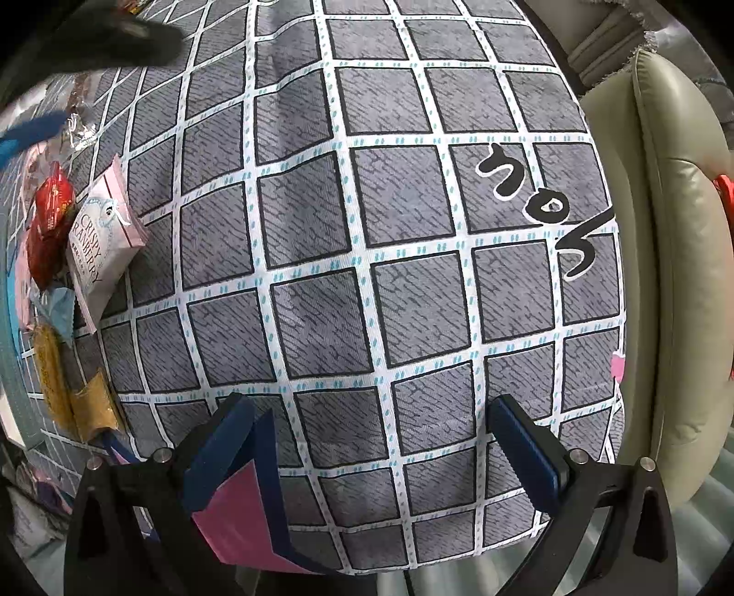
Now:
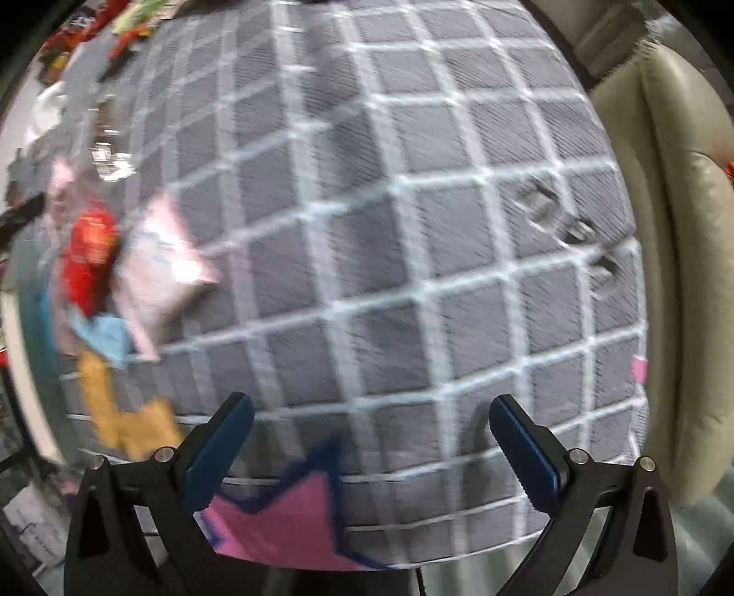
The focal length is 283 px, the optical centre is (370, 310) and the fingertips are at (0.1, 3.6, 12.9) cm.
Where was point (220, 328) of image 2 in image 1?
[156, 299]
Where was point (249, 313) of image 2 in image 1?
[184, 283]
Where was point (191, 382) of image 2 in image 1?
[131, 357]
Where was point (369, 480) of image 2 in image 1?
[307, 474]
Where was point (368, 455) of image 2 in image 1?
[302, 446]
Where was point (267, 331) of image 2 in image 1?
[199, 302]
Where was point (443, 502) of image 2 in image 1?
[391, 505]
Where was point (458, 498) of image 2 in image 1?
[408, 501]
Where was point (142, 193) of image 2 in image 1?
[103, 163]
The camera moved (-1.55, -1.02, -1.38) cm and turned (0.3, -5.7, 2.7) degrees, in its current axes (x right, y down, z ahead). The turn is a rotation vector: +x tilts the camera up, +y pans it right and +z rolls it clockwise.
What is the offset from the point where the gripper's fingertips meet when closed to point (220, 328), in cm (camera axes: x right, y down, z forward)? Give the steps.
In image 1: (156, 299)
Lens distortion: too large to triangulate
Depth by eye ≈ 14.0 cm
Right of the camera ≈ -8.3 cm
Down from the camera ≈ 1.0 cm
From the fingertips = (right, down, depth) - fingertips = (-8.3, 1.0, 14.0) - (0.1, 3.6, 12.9) = (-8.4, -2.6, 1.1) cm
If I closed now, would that point be between the fingertips? no
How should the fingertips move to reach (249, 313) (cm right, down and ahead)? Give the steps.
In image 1: (184, 283)
Lens distortion: too large to triangulate
Depth by eye ≈ 13.6 cm
Right of the camera ≈ -6.2 cm
Down from the camera ≈ 0.2 cm
From the fingertips = (right, down, depth) - fingertips = (-6.2, 0.2, 13.6) - (0.1, 3.6, 12.9) = (-6.3, -3.4, 0.7) cm
If I closed now, would that point be between the fingertips? no
